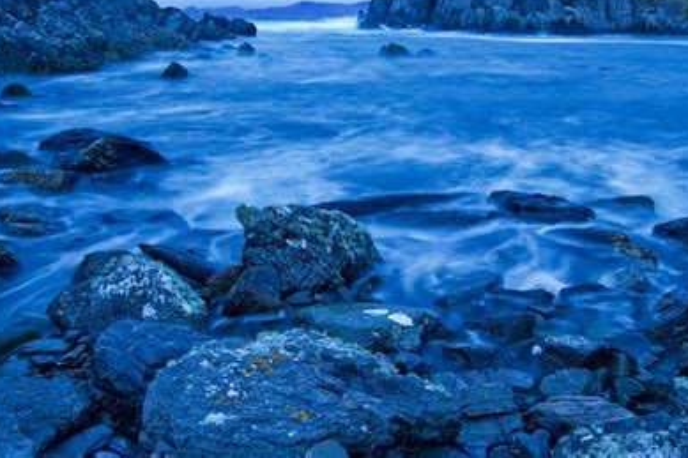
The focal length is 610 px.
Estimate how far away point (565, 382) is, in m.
4.160
